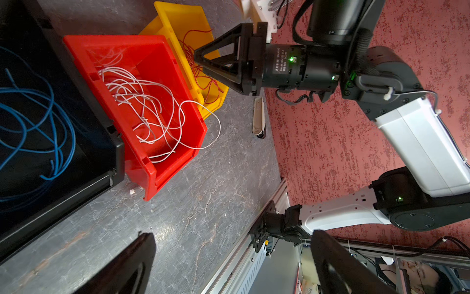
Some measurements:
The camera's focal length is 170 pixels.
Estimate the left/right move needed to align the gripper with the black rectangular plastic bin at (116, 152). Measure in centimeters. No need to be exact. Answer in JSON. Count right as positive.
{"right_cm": -12}
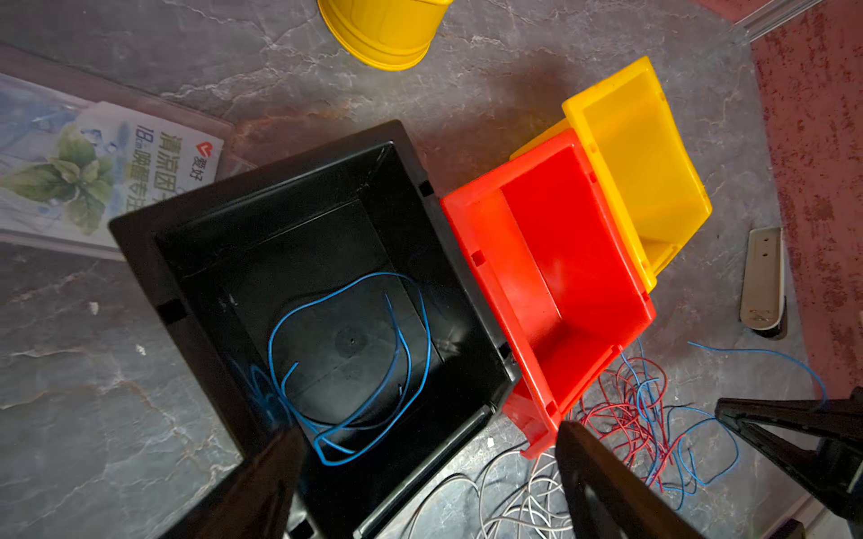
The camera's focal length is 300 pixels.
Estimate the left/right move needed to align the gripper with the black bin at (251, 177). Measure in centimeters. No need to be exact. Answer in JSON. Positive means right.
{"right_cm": -7}
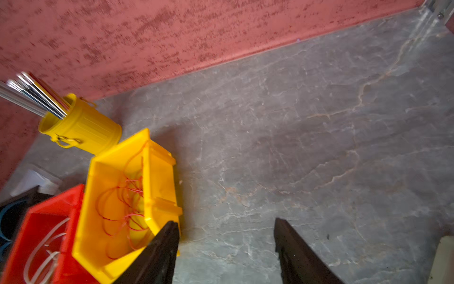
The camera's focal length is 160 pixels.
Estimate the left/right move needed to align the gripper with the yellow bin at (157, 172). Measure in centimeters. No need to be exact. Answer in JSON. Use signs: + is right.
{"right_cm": -11}
